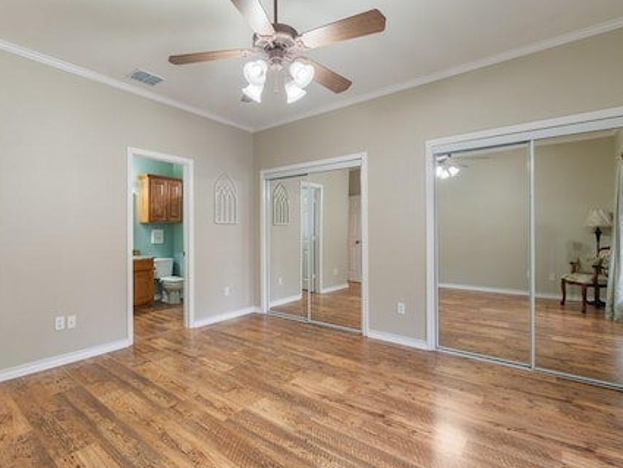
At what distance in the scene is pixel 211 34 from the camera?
274cm

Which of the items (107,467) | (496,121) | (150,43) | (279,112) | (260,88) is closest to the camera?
(107,467)

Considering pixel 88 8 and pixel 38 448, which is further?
pixel 88 8

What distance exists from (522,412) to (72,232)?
13.3 ft

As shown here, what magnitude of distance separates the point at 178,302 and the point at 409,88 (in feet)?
16.0

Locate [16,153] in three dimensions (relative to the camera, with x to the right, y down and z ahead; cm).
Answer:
(-262, -71, 274)

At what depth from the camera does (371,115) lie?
419 cm

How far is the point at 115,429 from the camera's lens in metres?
2.08

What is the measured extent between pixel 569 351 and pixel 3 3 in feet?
18.0

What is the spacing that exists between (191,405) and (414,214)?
2866mm

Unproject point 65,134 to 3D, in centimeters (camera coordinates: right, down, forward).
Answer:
(-242, -97, 307)

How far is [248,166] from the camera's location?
5.29 meters

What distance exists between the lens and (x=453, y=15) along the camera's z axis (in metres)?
2.73

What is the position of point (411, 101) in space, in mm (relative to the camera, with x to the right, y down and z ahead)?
(1056, -1453, 3913)

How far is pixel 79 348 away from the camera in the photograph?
3.18 meters

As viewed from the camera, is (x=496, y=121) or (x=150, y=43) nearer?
(x=150, y=43)

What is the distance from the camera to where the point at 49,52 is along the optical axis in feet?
9.27

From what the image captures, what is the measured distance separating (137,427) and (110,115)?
3058mm

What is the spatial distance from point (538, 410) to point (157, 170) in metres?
6.37

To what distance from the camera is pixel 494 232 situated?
393 centimetres

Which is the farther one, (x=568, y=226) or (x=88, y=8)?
(x=568, y=226)

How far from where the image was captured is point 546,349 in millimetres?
3506

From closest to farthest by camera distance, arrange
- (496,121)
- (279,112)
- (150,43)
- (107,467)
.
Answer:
(107,467)
(150,43)
(496,121)
(279,112)
